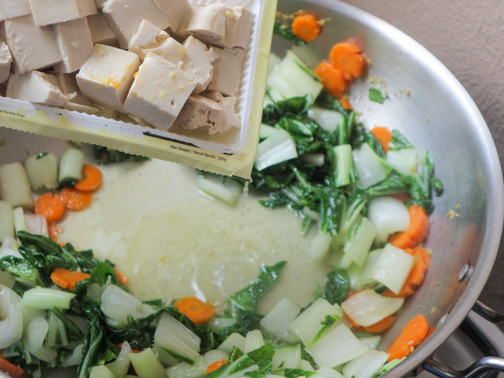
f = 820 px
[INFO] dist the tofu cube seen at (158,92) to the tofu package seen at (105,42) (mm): 40
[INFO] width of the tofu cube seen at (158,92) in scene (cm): 2.2
